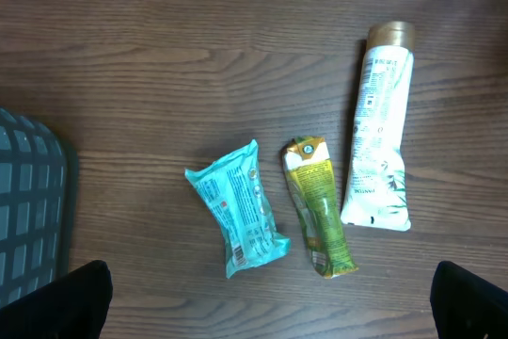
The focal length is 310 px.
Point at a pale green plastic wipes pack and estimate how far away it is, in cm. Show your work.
Position in the image: (228, 185)
Opposite edges: (220, 158), (263, 264)
Size in the image = sqrt((263 - 220)**2 + (264 - 158)**2) = 114 px
Actual size ~ 12.0 cm
Depth = focal length * actual size / size in the image = 310 * 12.0 / 114 = 32.6 cm
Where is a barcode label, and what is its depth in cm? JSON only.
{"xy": [238, 252], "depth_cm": 31.9}
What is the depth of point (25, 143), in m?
0.26
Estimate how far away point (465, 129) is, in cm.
34.1
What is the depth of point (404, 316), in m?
0.34
